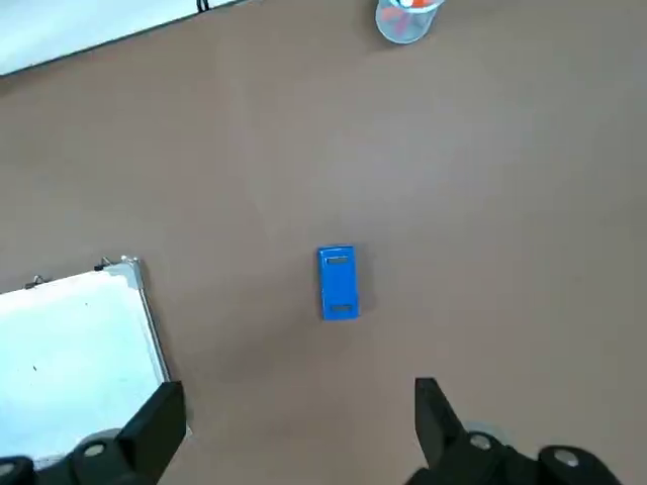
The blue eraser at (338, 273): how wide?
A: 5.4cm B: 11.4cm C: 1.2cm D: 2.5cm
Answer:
A: 5.4cm
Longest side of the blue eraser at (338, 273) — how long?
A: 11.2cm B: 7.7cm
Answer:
A: 11.2cm
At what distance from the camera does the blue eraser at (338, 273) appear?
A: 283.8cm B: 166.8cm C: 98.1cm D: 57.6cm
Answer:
D: 57.6cm
